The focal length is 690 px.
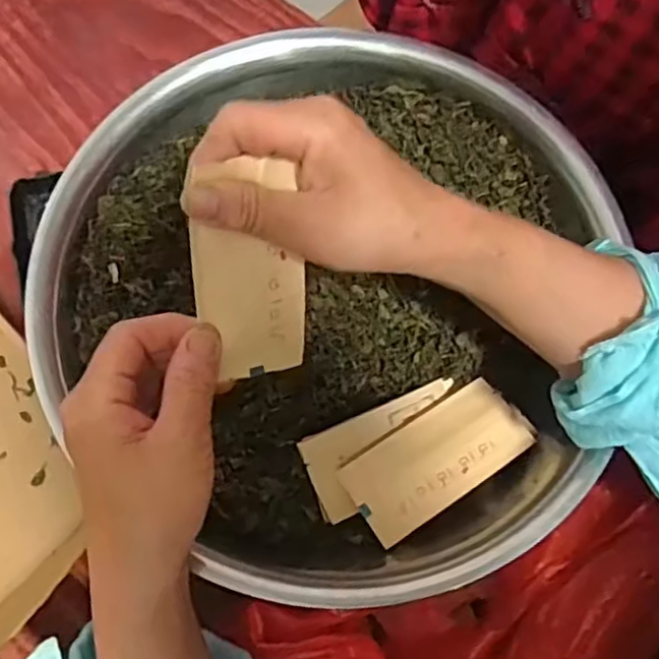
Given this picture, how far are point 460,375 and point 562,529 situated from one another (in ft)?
0.35

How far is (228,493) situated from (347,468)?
0.232 feet

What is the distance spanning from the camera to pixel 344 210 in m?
0.29

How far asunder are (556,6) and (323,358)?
9.36 inches

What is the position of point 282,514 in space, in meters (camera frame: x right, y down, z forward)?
(-0.027, 0.107, 0.400)

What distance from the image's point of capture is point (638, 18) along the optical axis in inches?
14.12

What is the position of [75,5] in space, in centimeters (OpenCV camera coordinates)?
(-20.8, -26.6, 56.6)

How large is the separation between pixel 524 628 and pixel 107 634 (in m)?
0.22

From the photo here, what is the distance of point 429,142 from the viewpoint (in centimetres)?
43.4

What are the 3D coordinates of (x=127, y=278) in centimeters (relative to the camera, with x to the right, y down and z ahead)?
(-11.8, -3.0, 40.2)

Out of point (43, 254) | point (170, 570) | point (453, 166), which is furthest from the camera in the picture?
point (453, 166)

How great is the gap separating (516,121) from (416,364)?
0.17 m

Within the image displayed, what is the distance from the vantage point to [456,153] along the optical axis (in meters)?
0.43

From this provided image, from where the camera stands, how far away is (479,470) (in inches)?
15.95

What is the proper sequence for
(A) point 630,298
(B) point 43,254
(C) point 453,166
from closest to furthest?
1. (A) point 630,298
2. (B) point 43,254
3. (C) point 453,166

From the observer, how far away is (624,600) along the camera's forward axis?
37.5cm

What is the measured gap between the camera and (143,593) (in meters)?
0.29

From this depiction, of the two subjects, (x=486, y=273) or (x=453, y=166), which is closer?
(x=486, y=273)

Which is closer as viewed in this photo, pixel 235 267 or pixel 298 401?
pixel 235 267

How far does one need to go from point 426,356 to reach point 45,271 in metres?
0.23

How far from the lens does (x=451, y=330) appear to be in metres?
0.42

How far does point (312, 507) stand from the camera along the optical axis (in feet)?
1.35

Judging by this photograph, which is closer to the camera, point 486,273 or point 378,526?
point 486,273
